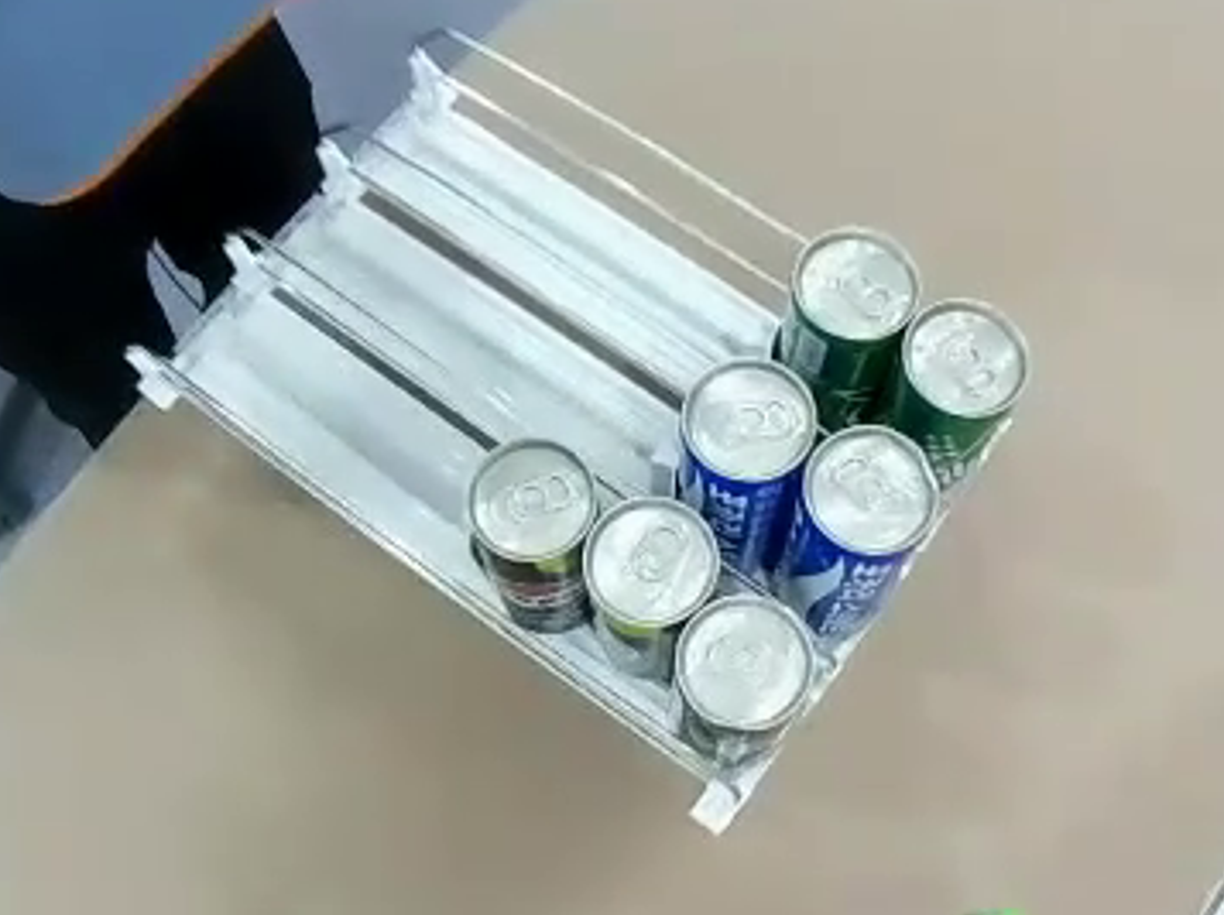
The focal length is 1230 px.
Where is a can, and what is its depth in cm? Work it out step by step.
Pixel: (756, 495)
Edges: (682, 445), (796, 479)
Size in the image = √((796 − 682)² + (479 − 445)²) = 119 px
True size ≈ 4.5 cm
Distance = focal length × true size ÷ size in the image = 1230 × 4.5 ÷ 119 = 46.5 cm
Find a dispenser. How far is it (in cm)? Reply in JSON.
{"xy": [423, 296], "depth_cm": 63.2}
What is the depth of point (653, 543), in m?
0.469
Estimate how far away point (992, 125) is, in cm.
66.3
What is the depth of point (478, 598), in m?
0.587
